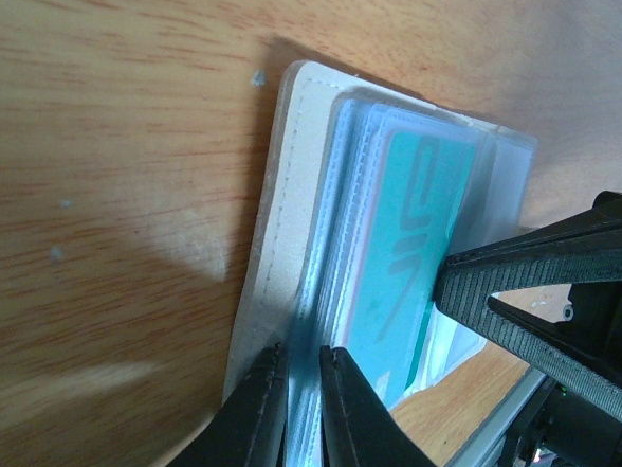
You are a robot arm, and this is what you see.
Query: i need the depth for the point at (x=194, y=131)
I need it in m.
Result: 0.068 metres.
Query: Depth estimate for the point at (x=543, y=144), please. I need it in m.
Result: 0.207 metres.
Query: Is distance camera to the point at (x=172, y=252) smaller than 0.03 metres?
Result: No.
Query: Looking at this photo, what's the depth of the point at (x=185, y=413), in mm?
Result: 85 millimetres.
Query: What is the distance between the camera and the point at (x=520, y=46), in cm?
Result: 15.3 centimetres.
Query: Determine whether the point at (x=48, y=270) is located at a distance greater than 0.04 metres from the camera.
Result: Yes.
